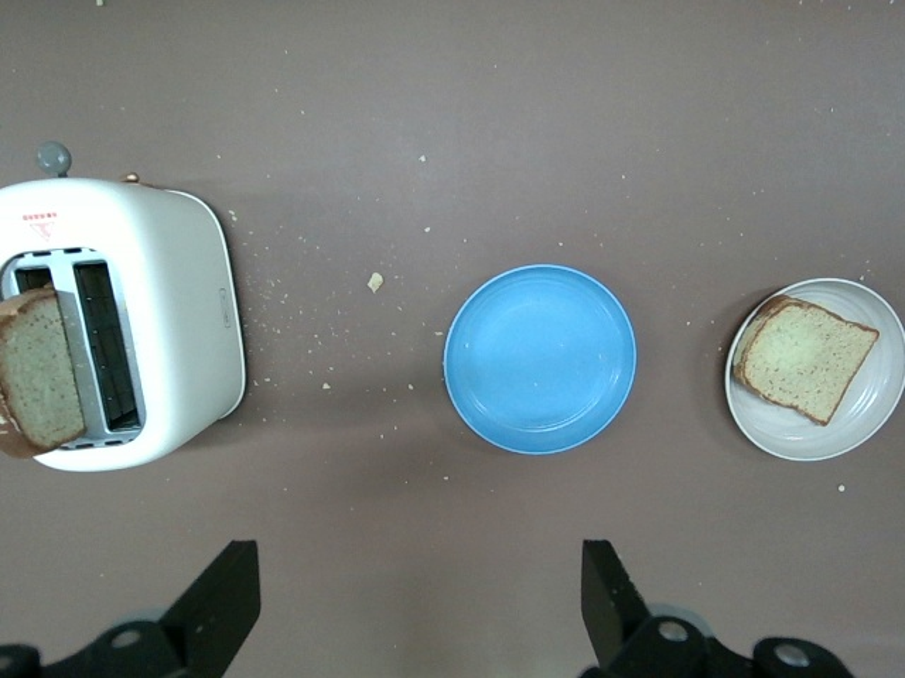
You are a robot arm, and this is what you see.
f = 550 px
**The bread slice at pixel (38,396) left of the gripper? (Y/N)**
Y.

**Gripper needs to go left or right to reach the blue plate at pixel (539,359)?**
right

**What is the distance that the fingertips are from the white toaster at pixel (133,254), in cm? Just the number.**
35.1

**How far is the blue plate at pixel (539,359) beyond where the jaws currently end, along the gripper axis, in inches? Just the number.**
16.6

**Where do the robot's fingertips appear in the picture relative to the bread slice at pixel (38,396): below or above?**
Below.

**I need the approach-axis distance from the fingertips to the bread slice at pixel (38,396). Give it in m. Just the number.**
0.207

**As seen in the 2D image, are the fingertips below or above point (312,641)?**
Above.

